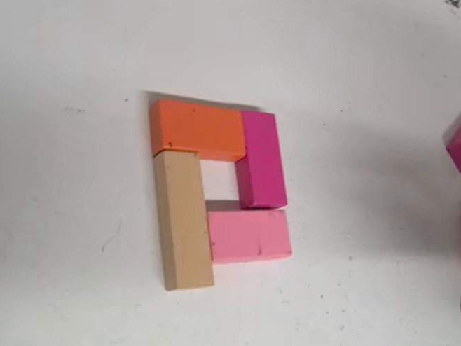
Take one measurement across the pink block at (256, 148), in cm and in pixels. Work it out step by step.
True span ≈ 6.1 cm
Endpoints: (252, 111), (264, 208)
Span in the image = sqrt((264 - 252)^2 + (208 - 111)^2) = 98 px
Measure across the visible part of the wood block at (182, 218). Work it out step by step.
True span ≈ 7.5 cm
Endpoints: (175, 150), (190, 288)
Span in the image = sqrt((190 - 175)^2 + (288 - 150)^2) = 139 px
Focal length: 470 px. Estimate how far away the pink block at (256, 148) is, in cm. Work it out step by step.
Distance = focal length * true span / span in the image = 470 * 6.1 / 98 = 29.3 cm
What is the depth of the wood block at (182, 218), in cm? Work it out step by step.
Distance = focal length * true span / span in the image = 470 * 7.5 / 139 = 25.4 cm
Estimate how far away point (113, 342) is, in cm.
24.9
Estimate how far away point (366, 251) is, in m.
0.357
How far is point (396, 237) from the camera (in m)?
0.376
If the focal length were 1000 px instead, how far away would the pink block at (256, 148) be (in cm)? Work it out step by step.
Distance = focal length * true span / span in the image = 1000 * 6.1 / 98 = 62.2 cm
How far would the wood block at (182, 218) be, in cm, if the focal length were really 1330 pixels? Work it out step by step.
Distance = focal length * true span / span in the image = 1330 * 7.5 / 139 = 71.8 cm
